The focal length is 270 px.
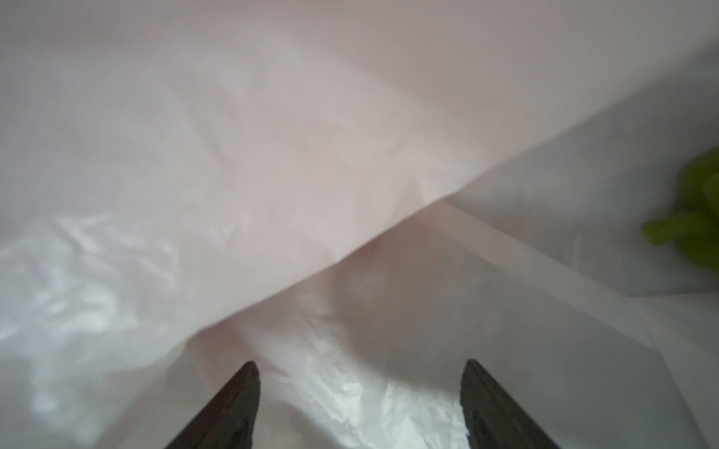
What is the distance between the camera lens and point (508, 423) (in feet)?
0.22

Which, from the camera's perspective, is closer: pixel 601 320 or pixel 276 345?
pixel 601 320

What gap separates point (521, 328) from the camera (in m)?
0.11

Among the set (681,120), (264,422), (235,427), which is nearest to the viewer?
(235,427)

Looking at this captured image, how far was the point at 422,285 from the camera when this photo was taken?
0.410ft

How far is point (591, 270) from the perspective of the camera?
0.11 meters

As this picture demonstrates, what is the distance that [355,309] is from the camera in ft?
0.44

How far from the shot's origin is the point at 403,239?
12.9cm

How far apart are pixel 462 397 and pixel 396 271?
2.05 inches

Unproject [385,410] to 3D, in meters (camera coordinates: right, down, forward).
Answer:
(0.012, 0.078, 0.125)

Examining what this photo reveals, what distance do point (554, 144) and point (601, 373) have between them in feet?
0.28

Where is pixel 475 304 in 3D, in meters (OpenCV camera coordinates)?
(0.050, 0.032, 0.119)

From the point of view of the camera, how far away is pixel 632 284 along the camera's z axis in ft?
0.34

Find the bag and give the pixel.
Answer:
(272, 145)

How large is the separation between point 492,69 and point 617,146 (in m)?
0.06

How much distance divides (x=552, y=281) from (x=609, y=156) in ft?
0.17

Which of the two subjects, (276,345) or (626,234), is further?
(276,345)

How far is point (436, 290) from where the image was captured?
123mm
